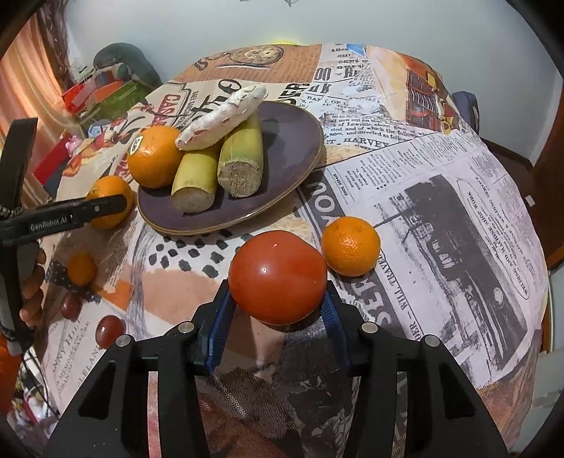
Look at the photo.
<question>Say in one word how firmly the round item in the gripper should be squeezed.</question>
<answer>Gently</answer>
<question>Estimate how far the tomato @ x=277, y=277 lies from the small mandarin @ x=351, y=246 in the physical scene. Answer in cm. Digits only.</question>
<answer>4.9</answer>
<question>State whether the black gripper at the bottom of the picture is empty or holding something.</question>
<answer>Holding something</answer>
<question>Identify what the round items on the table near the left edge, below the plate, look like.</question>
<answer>They look like small, dark red cherry tomatoes or similar round fruits.</answer>
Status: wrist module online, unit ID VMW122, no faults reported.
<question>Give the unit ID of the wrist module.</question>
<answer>VMW122</answer>
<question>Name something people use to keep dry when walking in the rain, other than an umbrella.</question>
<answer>A raincoat</answer>
